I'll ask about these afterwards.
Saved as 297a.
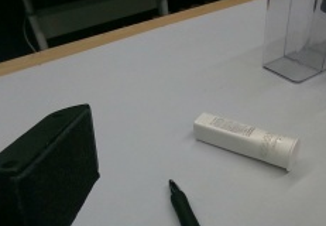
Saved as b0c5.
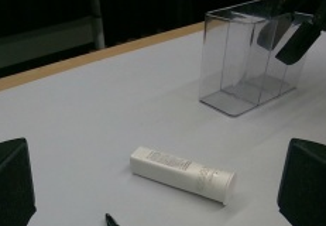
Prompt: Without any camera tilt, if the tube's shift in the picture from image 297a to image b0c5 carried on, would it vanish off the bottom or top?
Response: bottom

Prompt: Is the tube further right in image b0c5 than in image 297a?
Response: no

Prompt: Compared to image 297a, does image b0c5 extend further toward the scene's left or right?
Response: right

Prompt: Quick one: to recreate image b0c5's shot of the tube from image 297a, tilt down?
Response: no

